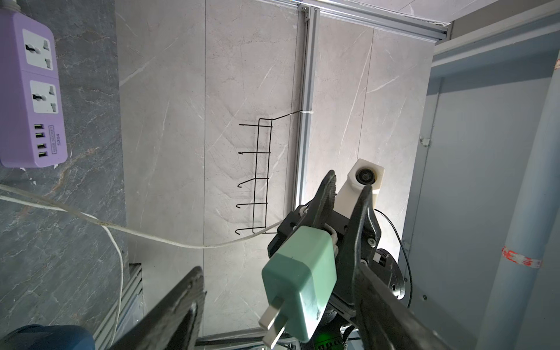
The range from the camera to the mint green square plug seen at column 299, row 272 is 0.101 m.
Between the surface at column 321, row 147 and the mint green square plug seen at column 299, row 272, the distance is 0.573 m.
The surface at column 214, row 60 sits 0.537 m from the camera.
